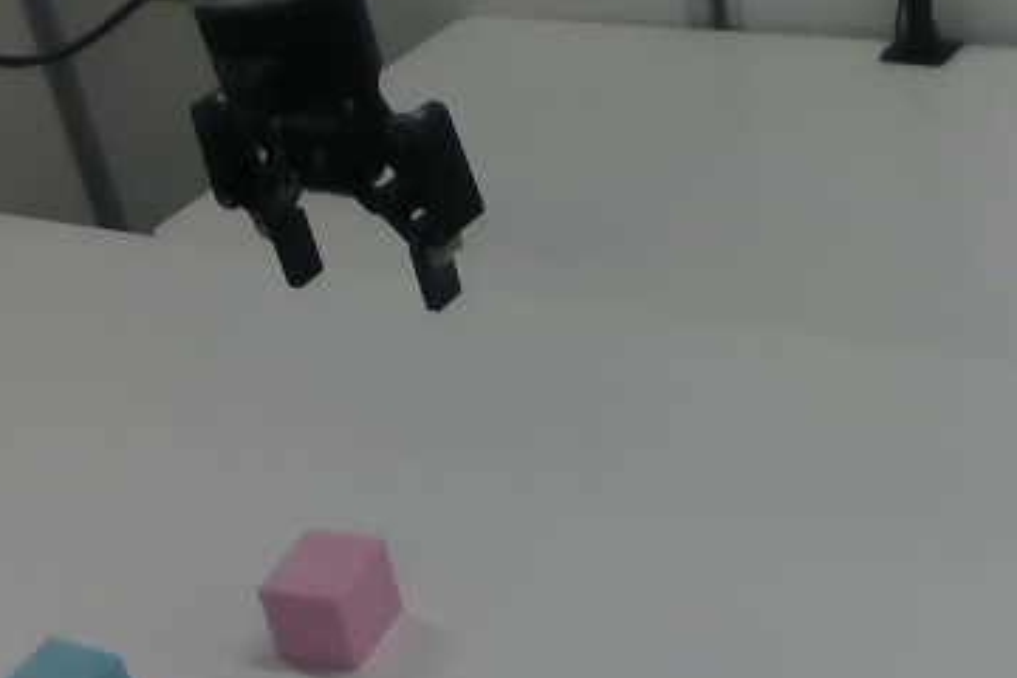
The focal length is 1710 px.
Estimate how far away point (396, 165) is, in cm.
82.2
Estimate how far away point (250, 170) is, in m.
0.874
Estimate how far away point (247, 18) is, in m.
0.758
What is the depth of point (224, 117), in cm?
83.8
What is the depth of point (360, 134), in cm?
78.8
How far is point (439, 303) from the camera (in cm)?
83.3
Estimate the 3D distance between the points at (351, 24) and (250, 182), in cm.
13.5
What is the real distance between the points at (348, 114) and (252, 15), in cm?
6.0
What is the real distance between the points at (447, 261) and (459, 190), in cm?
3.8
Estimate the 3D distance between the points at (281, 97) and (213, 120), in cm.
8.2
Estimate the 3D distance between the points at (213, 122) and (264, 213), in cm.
5.1
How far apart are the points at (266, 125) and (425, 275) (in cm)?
10.3
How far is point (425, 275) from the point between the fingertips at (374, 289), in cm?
5.4
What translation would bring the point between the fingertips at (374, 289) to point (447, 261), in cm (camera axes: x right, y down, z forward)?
4.3, -1.1, -4.3
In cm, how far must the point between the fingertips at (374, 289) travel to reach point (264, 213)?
6.6
